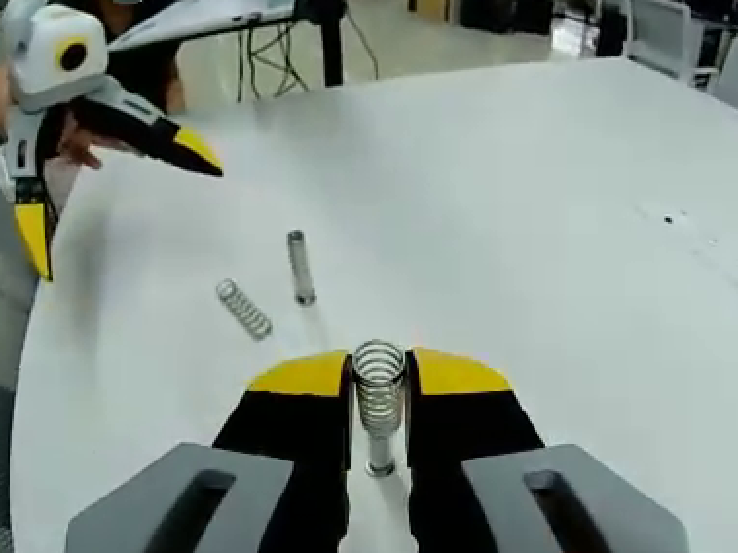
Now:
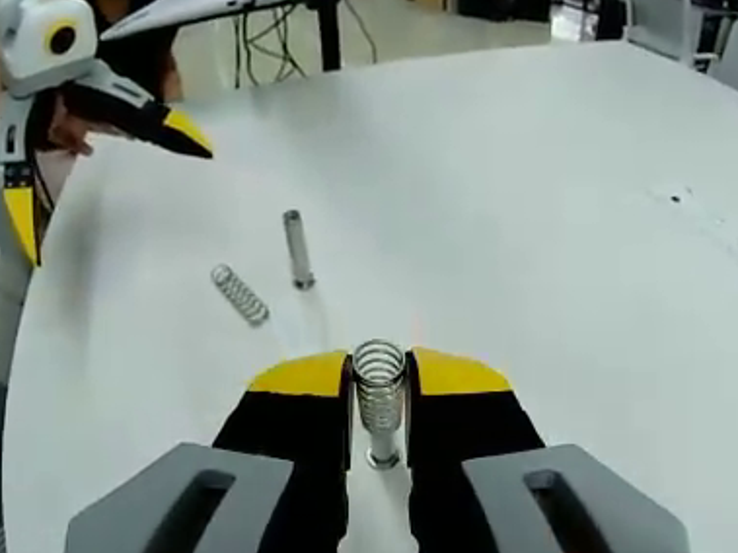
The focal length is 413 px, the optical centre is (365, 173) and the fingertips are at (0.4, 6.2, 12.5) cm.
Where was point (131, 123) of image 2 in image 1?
[141, 140]
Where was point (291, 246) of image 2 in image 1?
[294, 264]
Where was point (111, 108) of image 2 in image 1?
[122, 124]
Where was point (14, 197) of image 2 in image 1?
[25, 212]
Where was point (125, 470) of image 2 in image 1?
[127, 472]
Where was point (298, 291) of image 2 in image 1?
[301, 306]
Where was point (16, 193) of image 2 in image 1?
[27, 209]
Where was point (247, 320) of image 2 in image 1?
[251, 333]
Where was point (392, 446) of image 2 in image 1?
[389, 454]
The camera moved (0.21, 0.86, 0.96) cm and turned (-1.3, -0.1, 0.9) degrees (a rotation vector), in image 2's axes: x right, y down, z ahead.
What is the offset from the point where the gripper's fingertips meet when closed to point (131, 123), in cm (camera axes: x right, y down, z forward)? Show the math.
Same point in image 1: (141, 140)
Lens distortion: too large to triangulate
Estimated depth ≈ 27.9 cm
Right of the camera ≈ -17.9 cm
Down from the camera ≈ -3.8 cm
From the fingertips = (right, down, depth) − fingertips = (-17.9, -3.8, 27.9) − (0.4, 6.2, 12.5) = (-18.3, -10.0, 15.4) cm
Between the fingers? no
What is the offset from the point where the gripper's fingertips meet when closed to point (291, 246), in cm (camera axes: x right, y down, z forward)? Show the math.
Same point in image 1: (294, 264)
Lens distortion: too large to triangulate
Estimated depth ≈ 25.1 cm
Right of the camera ≈ -4.6 cm
Down from the camera ≈ 4.6 cm
From the fingertips = (right, down, depth) − fingertips = (-4.6, 4.6, 25.1) − (0.4, 6.2, 12.5) = (-5.0, -1.6, 12.6) cm
Between the fingers? no
